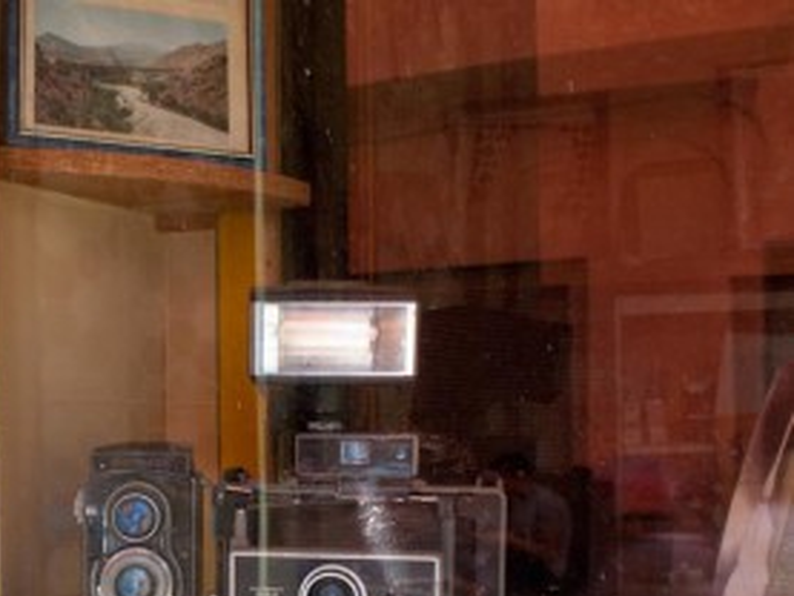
[request] In this photo, does the instant film camera at (354, 517) lie less than 3 m from the point the shot was taken from?
[reply] Yes.
[request] Depth of the vintage twin-lens reflex camera at (141, 548) from the viewer? Give it in m.
[reply] ~1.33 m.
[request] distance from camera to the wooden shelf at (153, 181)? Give it in m.
[reply] ~1.37 m.
[request] how far away is the spot at (720, 239) from the vintage twin-lens reflex camera at (141, 548)
Give it in m.
[reply] ~0.43 m.
